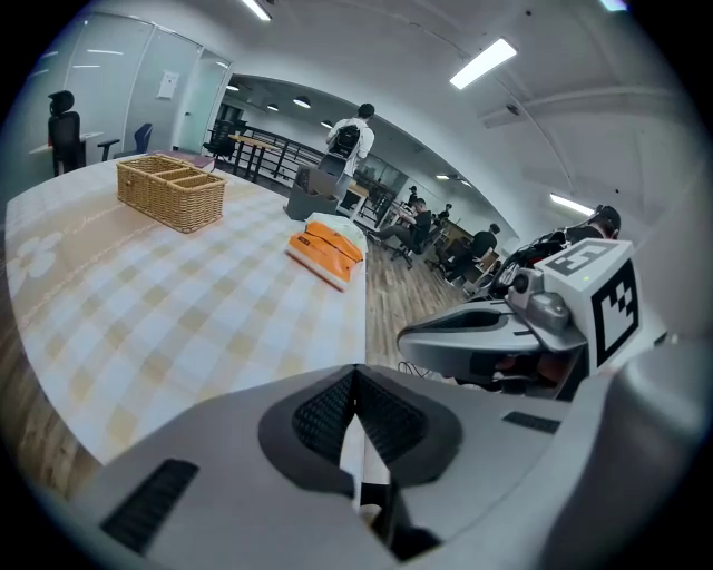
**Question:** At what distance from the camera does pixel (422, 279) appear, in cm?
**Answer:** 313.9

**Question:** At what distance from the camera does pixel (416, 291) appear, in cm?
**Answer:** 258.7

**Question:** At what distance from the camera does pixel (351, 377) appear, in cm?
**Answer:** 9.7

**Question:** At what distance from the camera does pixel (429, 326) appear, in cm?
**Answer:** 13.9

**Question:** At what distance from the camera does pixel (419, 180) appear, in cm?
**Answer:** 379.9

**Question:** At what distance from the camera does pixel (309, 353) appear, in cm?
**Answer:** 21.5

